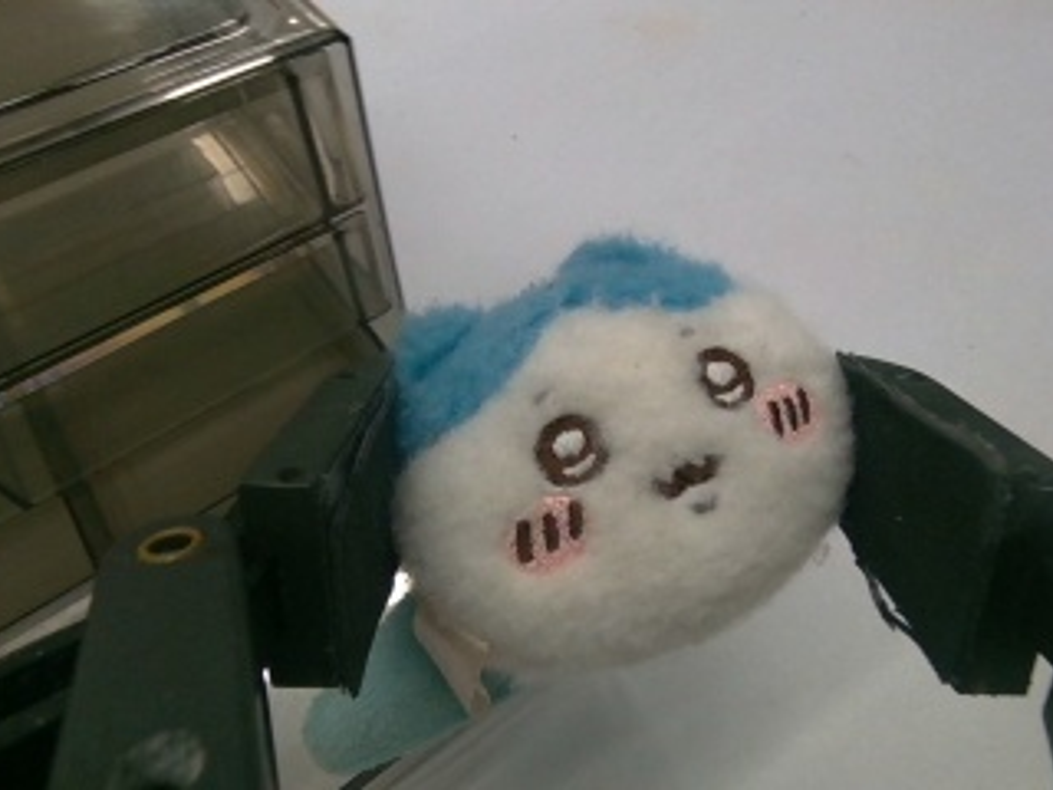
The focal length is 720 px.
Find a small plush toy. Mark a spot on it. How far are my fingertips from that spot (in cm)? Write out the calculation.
Where the fingertips would meet: pixel (611, 436), depth ≈ 11.2 cm
Small plush toy: pixel (620, 495), depth ≈ 7.9 cm
Ahead = object depth - fingertip depth = 7.9 - 11.2 = -3.3 cm
Right of the fingertips ≈ -0.2 cm
Down from the fingertips ≈ 0.5 cm
Total distance = sqrt(ahead^2 + right^2 + down^2) = sqrt((-3.3)^2 + (-0.2)^2 + 0.5^2) = 3.3 cm
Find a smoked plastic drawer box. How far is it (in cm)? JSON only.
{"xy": [97, 281], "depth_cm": 11.2}
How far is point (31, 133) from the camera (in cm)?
9.5
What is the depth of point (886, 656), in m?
0.158
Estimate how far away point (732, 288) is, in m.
0.087
